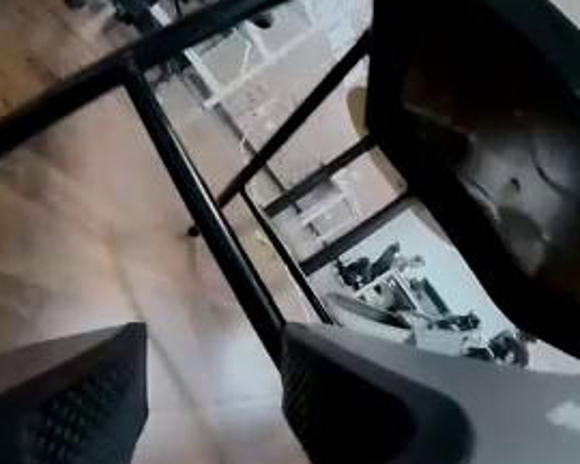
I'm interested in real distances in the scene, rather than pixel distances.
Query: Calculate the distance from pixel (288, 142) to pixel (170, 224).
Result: 342.0 cm
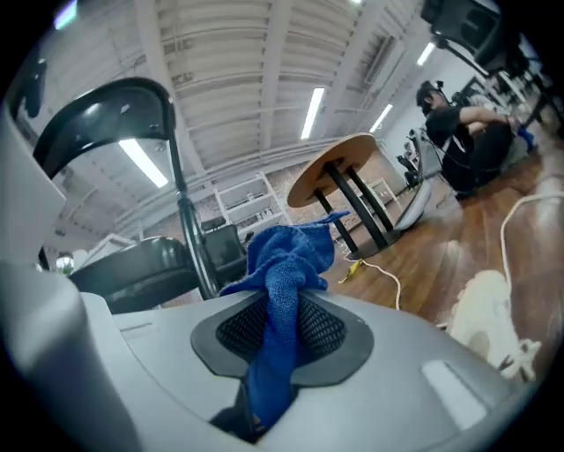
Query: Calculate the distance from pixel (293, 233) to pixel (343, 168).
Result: 123.9 cm
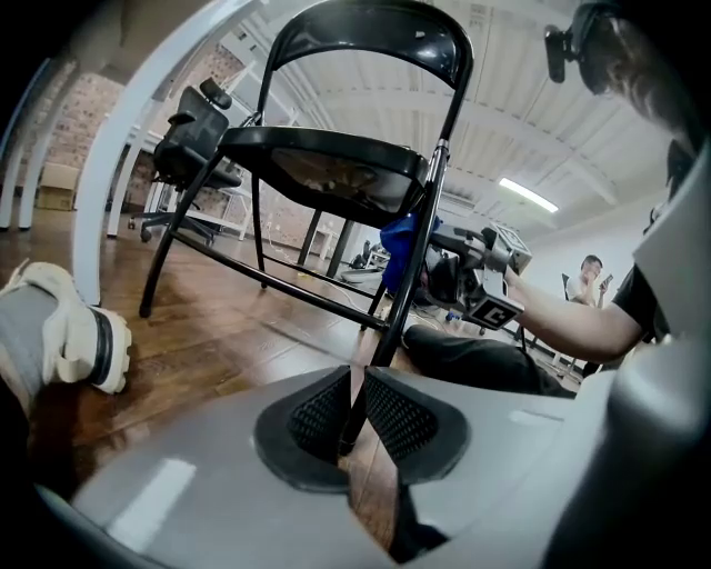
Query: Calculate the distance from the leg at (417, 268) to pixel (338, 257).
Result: 137.8 cm
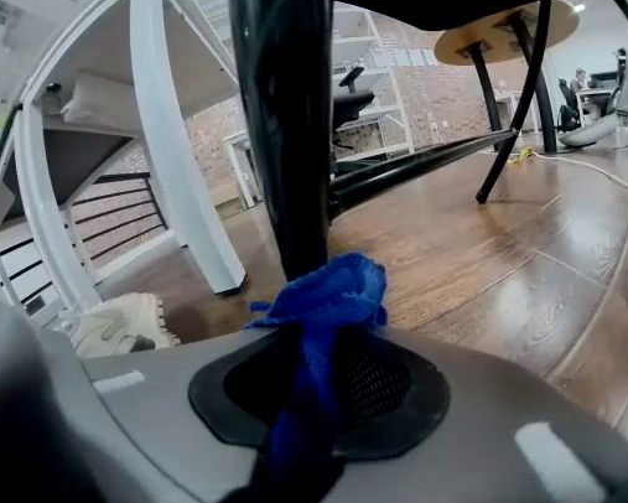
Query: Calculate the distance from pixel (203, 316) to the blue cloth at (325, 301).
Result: 27.8 cm
